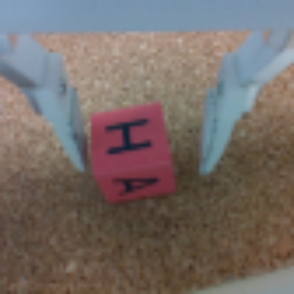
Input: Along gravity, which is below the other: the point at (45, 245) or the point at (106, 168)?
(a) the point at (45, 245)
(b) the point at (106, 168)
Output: a
